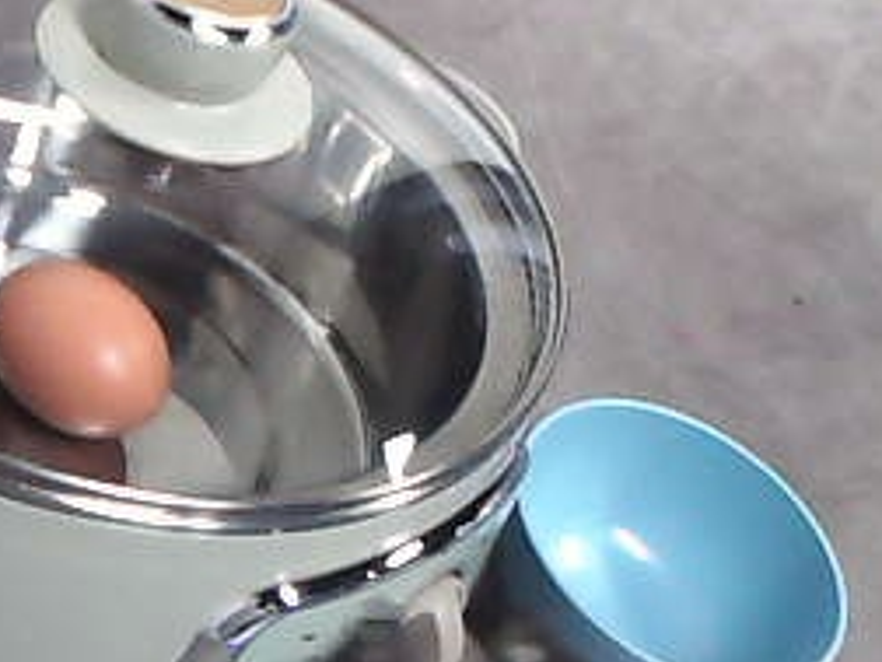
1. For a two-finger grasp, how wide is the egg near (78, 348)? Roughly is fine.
2 inches.
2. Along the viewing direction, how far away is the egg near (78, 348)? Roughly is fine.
17 inches.
